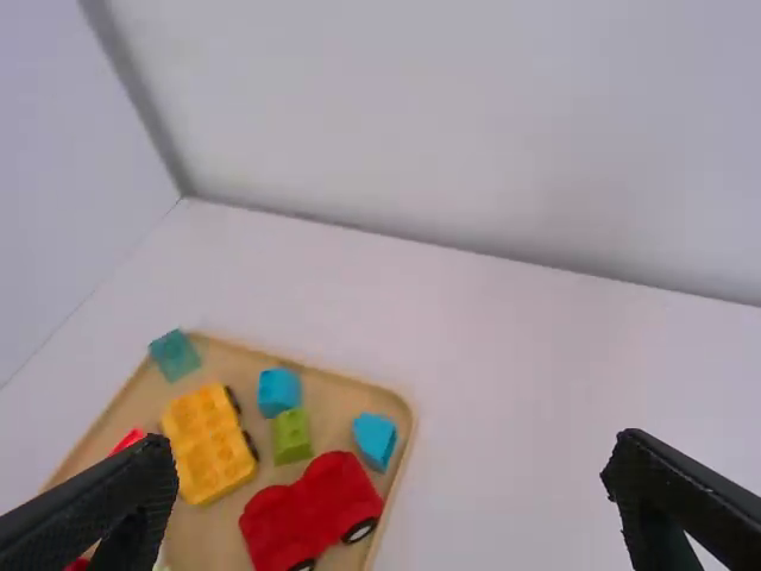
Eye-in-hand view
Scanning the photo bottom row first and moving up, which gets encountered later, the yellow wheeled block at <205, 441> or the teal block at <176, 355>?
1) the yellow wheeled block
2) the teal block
2)
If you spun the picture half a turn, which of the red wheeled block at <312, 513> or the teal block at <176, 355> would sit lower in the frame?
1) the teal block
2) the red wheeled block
1)
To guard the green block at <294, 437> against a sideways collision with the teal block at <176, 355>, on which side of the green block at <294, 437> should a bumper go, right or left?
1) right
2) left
2)
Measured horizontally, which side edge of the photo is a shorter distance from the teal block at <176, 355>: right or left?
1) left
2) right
1)
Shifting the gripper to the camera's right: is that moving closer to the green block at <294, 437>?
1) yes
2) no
2)
